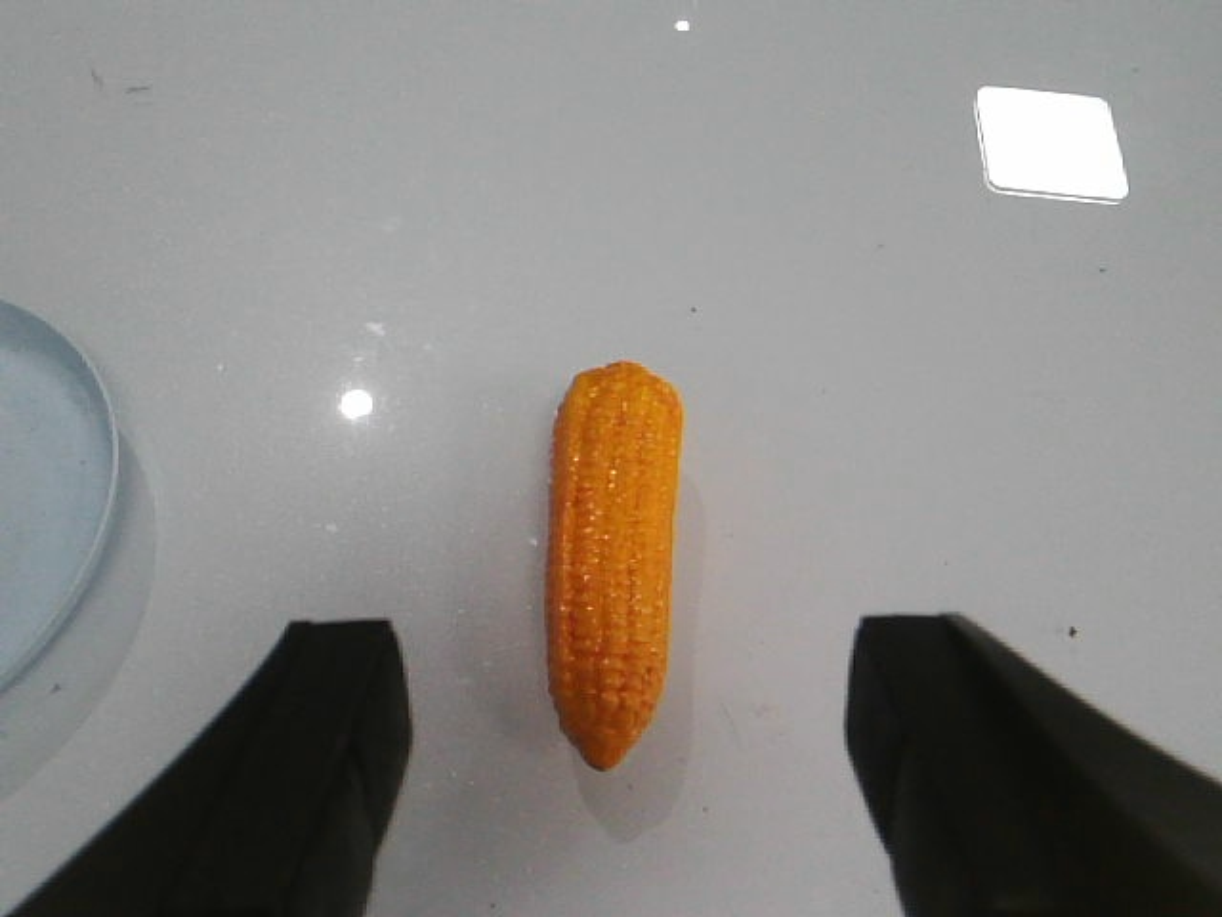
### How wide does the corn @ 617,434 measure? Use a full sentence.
The corn @ 617,434 is roughly 0.040 m across.

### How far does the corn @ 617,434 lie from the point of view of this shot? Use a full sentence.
Relative to the camera, the corn @ 617,434 sits at a depth of 0.314 m.

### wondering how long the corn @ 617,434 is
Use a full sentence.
The span of the corn @ 617,434 along its longest direction is 0.133 m.

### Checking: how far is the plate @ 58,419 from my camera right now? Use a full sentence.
The camera's distance to the plate @ 58,419 comes out to 0.353 m.

